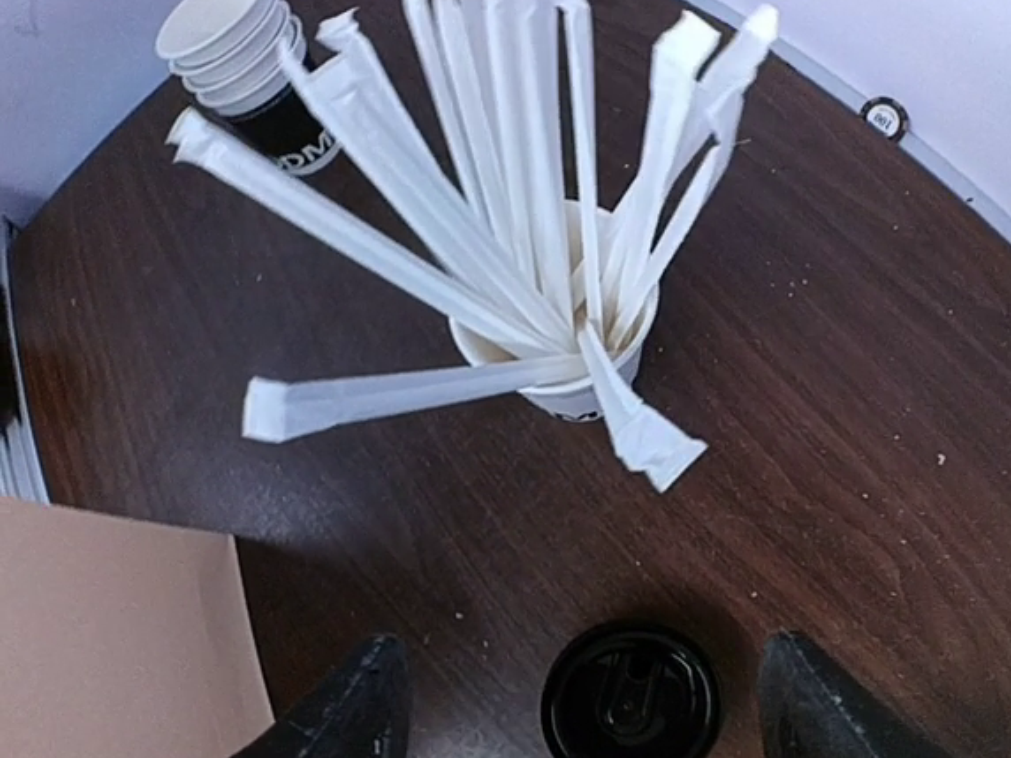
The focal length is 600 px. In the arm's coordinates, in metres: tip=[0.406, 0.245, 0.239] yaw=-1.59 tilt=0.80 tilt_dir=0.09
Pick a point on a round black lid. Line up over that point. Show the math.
Round black lid: pixel (630, 704)
Going straight down, the gripper lands at: (631, 610)
Gap right in the image ~ -0.001 m
Gap up in the image ~ -0.049 m
Image right, in the arm's axes = (cos(yaw), sin(yaw)) = (cos(-1.59), sin(-1.59)) = (-0.019, -1.000)
Image up, in the arm's axes = (-sin(yaw), cos(yaw)) = (1.000, -0.019)
Move = gap right * image right + gap up * image up = -0.001 * (-0.019, -1.000) + (-0.049) * (1.000, -0.019) = (-0.049, 0.002) m
Target = tip + move = (0.406, 0.245) + (-0.049, 0.002) = (0.357, 0.247) m
Distance to move = sqrt((-0.049)**2 + 0.002**2) = 0.049 m
Lined up before moving (within 0.02 m)? 0.049 >= 0.02, so no
